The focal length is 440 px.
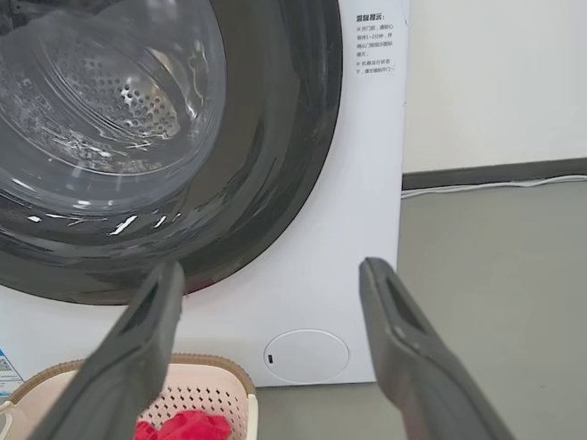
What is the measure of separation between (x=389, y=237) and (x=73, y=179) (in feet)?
1.185

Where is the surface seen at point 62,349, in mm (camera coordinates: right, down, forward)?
(-330, 185, 594)

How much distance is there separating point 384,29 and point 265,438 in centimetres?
53.1

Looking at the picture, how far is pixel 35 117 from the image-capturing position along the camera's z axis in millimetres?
455

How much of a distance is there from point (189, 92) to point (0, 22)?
0.194m

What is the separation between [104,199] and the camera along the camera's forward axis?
475 mm

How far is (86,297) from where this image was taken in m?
0.490

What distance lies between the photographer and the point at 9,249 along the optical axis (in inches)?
18.38

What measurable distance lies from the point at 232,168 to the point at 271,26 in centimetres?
13.6

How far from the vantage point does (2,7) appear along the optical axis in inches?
15.56

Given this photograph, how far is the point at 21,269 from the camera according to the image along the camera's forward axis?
1.548ft

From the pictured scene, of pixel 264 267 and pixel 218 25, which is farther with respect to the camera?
pixel 264 267

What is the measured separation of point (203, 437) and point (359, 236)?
30.8 centimetres

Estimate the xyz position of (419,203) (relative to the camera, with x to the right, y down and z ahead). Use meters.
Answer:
(0.302, -0.041, 1.080)

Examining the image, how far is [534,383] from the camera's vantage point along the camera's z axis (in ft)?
2.131

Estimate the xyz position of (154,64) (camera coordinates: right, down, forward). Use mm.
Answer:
(-137, -154, 425)

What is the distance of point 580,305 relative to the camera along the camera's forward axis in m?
0.769

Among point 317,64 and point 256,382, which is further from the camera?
point 256,382

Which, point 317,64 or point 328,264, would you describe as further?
point 328,264

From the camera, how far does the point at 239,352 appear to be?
0.605 m

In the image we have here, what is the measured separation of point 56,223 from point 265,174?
0.811 ft
